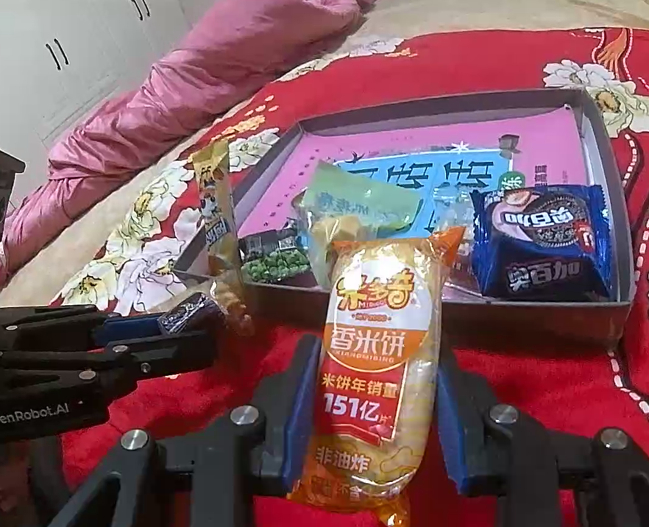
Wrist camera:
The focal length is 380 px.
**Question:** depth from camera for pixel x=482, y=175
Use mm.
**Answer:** Close to 256 mm.

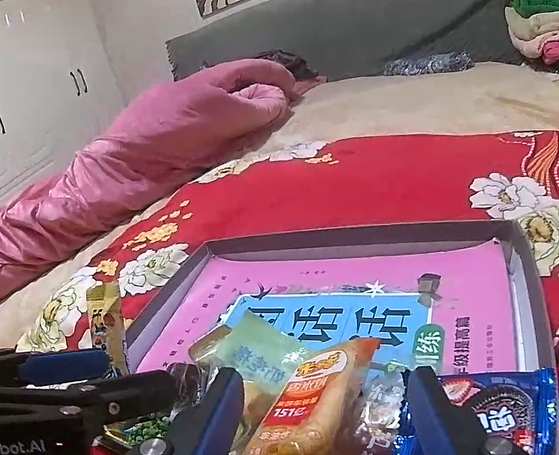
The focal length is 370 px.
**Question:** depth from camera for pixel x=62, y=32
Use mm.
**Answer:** Close to 2237 mm.

